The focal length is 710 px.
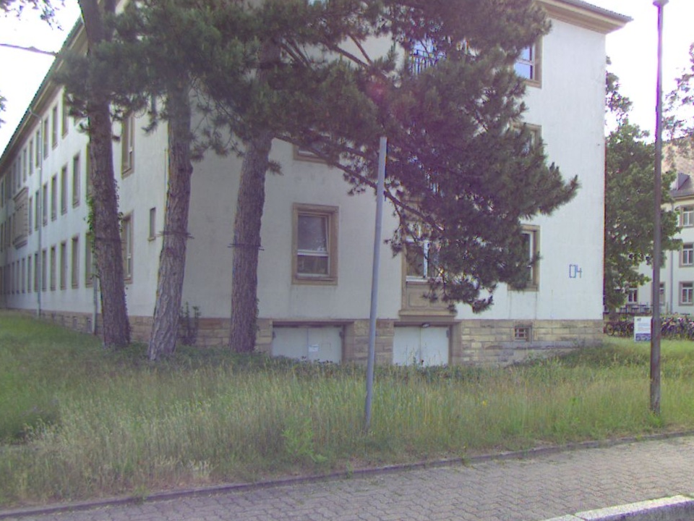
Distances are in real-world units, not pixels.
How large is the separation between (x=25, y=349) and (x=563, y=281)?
19.0 metres

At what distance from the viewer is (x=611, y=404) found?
8.60m

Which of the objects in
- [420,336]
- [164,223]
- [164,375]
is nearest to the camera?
[164,375]

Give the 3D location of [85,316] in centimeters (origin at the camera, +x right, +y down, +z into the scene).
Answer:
(-1057, 219, 2836)

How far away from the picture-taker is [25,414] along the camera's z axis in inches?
265

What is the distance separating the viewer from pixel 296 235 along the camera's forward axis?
80.4ft

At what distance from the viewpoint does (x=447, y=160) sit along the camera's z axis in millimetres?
12939

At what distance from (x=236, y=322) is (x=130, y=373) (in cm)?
489

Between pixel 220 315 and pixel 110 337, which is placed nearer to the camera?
pixel 110 337

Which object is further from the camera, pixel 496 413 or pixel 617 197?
pixel 617 197

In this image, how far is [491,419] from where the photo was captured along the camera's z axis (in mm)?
7611

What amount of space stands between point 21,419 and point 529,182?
8704 millimetres

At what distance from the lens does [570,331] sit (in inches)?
1044

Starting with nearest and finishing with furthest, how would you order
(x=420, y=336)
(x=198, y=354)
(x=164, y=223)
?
(x=198, y=354) → (x=164, y=223) → (x=420, y=336)

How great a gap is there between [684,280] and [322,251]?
56861 mm

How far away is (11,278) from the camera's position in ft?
164

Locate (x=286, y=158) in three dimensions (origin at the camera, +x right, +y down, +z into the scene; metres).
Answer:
(-1.75, -2.80, 20.62)

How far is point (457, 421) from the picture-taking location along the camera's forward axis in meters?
7.44

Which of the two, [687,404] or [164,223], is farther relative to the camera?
[164,223]

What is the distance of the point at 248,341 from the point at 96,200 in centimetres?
434

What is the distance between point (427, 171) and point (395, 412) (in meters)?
8.30

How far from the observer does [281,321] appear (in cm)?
2080

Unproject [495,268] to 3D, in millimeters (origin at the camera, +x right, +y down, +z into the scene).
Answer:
(3037, 167, 14692)
